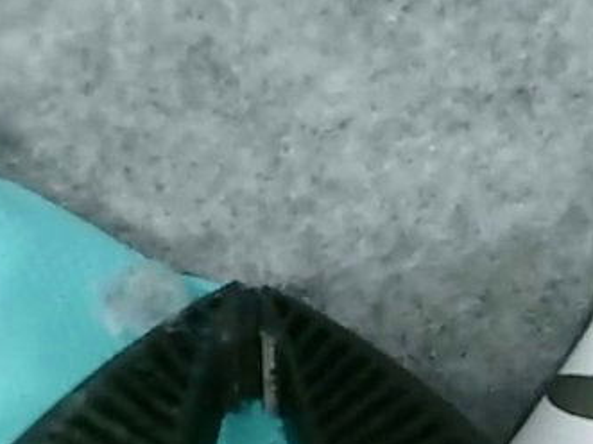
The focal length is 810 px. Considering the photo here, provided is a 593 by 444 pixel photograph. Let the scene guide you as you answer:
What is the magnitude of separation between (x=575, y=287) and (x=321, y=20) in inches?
2.15

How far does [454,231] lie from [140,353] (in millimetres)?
47

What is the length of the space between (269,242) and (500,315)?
0.120ft

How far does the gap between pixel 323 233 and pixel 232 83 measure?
2.5 centimetres

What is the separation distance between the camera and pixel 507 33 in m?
0.107

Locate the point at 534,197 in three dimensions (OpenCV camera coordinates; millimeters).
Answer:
(34, -3, 116)

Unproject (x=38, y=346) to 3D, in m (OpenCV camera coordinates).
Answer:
(-0.036, 0.017, 0.115)

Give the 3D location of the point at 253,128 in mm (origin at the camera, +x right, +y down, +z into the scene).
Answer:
(-6, -13, 111)

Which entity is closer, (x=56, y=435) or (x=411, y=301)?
(x=56, y=435)

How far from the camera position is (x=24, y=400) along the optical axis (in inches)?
4.64

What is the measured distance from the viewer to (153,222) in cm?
11.6

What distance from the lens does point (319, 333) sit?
0.113 meters

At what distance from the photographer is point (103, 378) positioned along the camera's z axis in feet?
0.343

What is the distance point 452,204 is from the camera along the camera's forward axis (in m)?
0.116

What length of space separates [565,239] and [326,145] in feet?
0.124

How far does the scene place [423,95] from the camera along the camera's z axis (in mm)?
110

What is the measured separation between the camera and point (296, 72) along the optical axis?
0.357ft

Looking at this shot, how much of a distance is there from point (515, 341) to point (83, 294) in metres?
0.064

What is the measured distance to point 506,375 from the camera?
126mm
